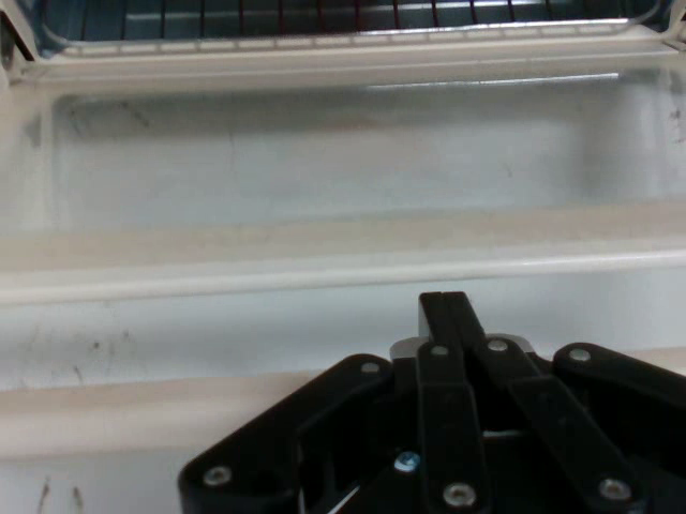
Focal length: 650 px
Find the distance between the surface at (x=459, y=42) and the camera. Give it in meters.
0.393 m

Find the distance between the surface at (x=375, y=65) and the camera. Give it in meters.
0.401 m

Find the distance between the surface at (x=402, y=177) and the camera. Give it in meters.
0.391 m

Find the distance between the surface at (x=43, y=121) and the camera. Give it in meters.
0.396 m

